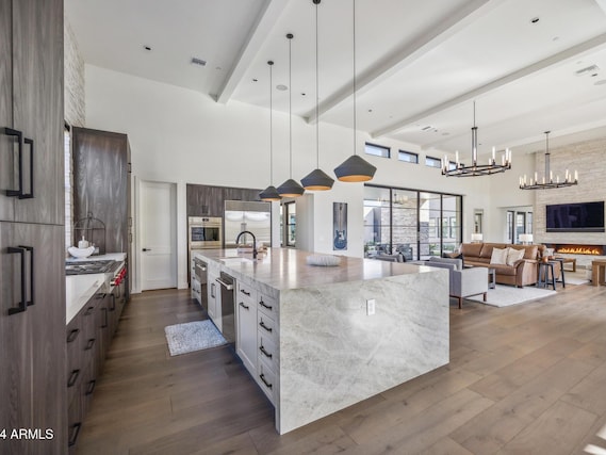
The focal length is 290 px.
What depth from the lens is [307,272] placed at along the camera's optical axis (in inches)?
99.2

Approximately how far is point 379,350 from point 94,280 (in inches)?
92.2

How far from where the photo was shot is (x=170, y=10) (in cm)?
394

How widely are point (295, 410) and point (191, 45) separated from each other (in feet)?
17.3

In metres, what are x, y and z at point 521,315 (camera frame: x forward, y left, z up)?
(4.11, -3.23, -1.31)

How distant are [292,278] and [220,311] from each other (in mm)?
1432

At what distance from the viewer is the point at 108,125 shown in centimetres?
559

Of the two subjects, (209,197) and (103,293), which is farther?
(209,197)

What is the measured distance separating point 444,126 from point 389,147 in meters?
1.84

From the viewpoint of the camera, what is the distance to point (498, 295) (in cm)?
531

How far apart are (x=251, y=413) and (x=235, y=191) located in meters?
5.35

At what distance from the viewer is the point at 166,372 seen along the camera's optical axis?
269 centimetres

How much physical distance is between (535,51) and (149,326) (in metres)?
7.05

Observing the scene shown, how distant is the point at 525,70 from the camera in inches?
194

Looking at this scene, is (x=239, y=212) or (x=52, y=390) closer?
(x=52, y=390)

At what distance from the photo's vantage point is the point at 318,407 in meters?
1.95

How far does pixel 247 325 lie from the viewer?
2.45 m

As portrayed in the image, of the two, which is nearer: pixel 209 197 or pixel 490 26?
pixel 490 26

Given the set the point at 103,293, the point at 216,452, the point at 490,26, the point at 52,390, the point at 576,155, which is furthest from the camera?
the point at 576,155

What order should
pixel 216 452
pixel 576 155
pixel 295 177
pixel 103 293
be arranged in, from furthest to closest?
pixel 576 155, pixel 295 177, pixel 103 293, pixel 216 452

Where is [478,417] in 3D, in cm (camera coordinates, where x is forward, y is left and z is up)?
(193, -121, -130)

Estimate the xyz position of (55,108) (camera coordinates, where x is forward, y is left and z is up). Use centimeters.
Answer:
(127, 103, 50)

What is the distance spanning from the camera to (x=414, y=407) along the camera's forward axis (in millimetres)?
2054
